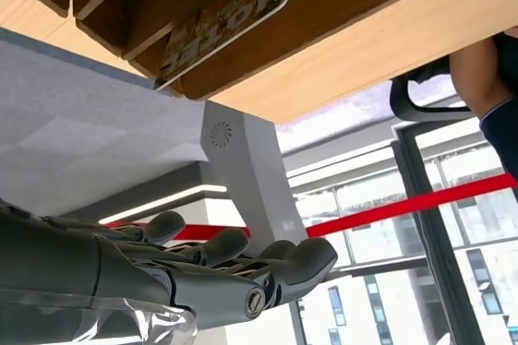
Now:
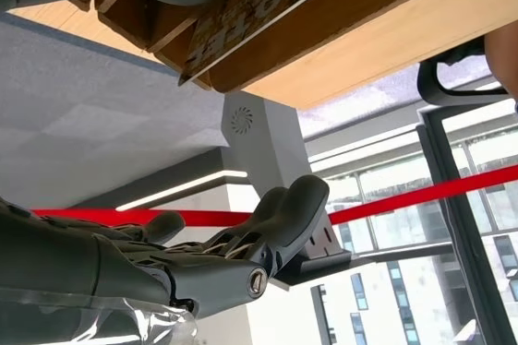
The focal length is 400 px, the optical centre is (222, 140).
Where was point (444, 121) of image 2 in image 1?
[417, 137]
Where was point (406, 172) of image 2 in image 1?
[382, 187]
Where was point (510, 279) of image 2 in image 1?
[482, 292]
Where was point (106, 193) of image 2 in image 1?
[84, 207]
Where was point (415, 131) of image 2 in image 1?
[389, 147]
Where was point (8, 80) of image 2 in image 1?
out of view
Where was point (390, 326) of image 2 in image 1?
[367, 341]
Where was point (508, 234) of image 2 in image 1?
[479, 248]
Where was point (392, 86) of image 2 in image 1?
[368, 102]
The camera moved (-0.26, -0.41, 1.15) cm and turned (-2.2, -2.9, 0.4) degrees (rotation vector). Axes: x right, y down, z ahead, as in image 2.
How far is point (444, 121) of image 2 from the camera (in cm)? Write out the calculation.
Same point in image 1: (417, 137)
Lens distortion: small
Corrected for the turn = (417, 137) rotated by (2.2, 2.9, -0.4) degrees = (443, 120)
Parallax in x = 443 - 444 = -1 px, too small to triangulate
Depth by eye: about 377.2 cm
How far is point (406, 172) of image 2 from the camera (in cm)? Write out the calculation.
Same point in image 1: (382, 187)
Lens distortion: small
Corrected for the turn = (382, 187) rotated by (2.2, 2.9, -0.4) degrees = (406, 171)
Parallax in y = 171 - 172 = -1 px, too small to triangulate
Depth by eye: about 441.5 cm
